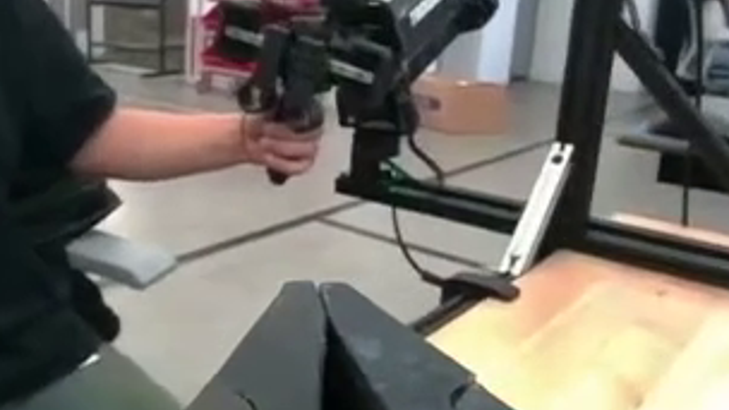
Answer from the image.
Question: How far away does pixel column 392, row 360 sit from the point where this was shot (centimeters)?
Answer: 8.2 cm

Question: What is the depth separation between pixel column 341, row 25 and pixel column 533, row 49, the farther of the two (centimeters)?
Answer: 486.3 cm

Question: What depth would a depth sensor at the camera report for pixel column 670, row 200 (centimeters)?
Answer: 105.2 cm

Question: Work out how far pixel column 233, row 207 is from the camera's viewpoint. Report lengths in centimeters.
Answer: 375.5 cm

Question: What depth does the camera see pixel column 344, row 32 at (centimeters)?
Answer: 86.8 cm

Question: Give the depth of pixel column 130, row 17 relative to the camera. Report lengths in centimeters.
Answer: 520.3 cm

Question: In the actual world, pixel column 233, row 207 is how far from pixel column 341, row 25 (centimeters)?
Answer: 294.7 cm

